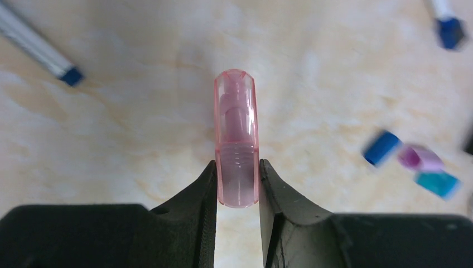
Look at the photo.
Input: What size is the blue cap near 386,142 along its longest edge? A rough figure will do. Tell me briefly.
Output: close to 3 cm
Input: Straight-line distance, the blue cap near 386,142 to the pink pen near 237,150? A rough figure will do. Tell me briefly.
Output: Roughly 16 cm in a straight line.
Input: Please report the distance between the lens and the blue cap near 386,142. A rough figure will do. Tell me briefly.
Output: That's 21 cm.
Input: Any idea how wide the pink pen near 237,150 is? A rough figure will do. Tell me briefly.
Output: Maybe 2 cm.
